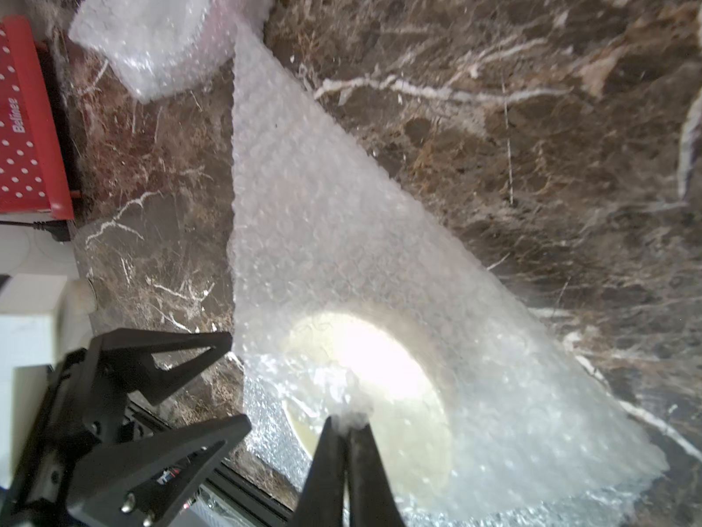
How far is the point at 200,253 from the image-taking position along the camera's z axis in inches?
13.13

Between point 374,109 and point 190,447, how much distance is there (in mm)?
218

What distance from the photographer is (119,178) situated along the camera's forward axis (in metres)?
0.40

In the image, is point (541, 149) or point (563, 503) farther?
point (563, 503)

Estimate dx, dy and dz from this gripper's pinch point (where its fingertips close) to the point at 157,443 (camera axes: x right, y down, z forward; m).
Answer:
(-0.100, 0.038, 0.057)

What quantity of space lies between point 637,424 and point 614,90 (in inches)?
6.04

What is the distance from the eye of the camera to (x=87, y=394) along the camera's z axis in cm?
16.6

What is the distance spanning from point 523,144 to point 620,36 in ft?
0.17

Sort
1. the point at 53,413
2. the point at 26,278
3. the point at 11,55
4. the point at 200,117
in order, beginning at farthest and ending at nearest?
the point at 11,55
the point at 200,117
the point at 53,413
the point at 26,278

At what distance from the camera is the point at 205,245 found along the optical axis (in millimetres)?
325

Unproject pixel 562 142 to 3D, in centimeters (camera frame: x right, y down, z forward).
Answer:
(10.5, -5.6, 14.8)

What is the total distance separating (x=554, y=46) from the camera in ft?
0.47

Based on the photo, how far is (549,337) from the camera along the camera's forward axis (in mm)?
167

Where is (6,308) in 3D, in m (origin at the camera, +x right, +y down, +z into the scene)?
(-0.139, 0.017, 0.116)

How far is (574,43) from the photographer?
13.9 centimetres

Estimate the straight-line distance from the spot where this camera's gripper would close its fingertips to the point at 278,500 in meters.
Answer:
0.34

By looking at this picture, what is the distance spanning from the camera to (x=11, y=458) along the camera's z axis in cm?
13.4

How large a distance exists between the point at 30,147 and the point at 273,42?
467 mm

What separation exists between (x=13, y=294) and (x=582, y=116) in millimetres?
266

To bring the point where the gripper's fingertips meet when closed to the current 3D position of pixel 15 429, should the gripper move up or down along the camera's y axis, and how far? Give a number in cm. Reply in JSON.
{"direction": "down", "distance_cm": 2.1}

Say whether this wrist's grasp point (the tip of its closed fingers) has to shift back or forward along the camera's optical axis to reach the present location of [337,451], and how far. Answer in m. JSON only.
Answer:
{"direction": "back", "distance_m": 0.019}

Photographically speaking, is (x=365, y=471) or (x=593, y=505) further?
(x=593, y=505)

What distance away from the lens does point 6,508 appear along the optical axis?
130mm

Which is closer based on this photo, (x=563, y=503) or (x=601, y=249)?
(x=601, y=249)

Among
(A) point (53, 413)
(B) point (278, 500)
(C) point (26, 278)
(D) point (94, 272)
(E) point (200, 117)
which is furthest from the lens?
(D) point (94, 272)

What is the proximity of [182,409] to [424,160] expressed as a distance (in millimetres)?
472

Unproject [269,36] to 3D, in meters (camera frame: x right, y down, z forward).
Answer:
(-0.064, -0.165, 0.228)
